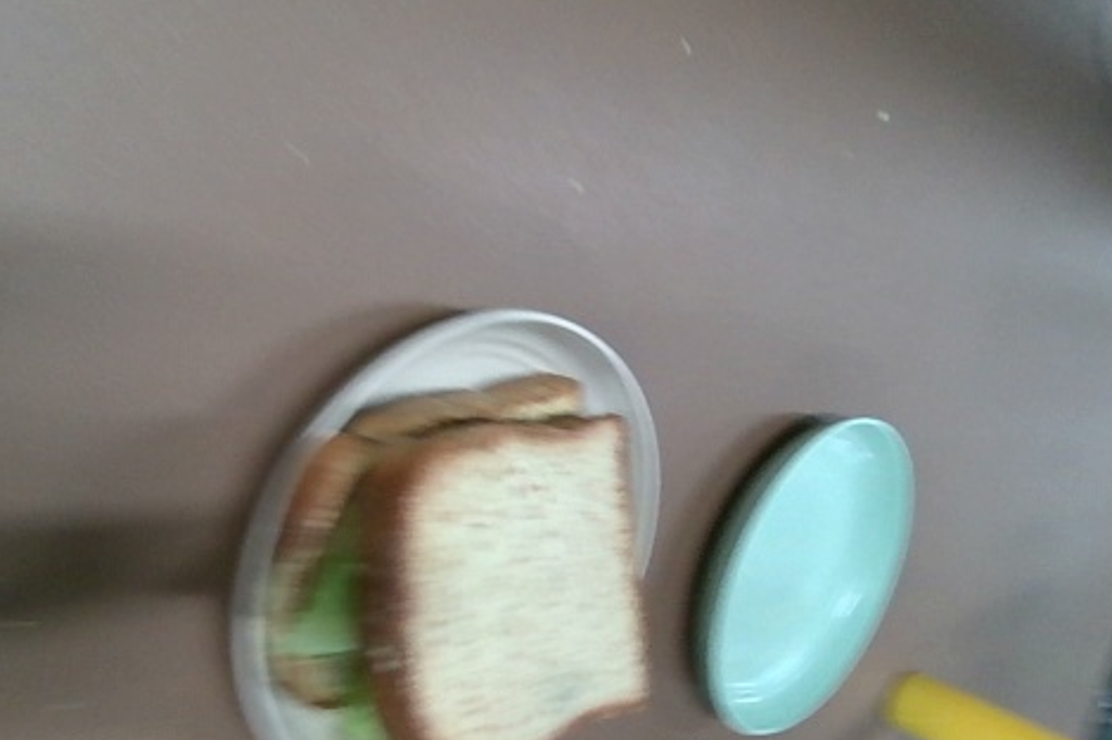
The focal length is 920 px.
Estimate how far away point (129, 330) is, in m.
0.271
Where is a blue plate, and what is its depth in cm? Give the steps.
Pixel: (809, 553)
Opposite edges: (739, 731), (864, 419)
Size in pixels = sqrt((864 - 739)^2 + (731 - 419)^2) = 336 px
True size: about 19.8 cm
Distance = focal length * true size / size in pixels = 920 * 19.8 / 336 = 54.2 cm
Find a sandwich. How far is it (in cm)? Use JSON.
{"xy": [456, 608], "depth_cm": 29.0}
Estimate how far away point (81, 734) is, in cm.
29.6
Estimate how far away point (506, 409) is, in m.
0.341
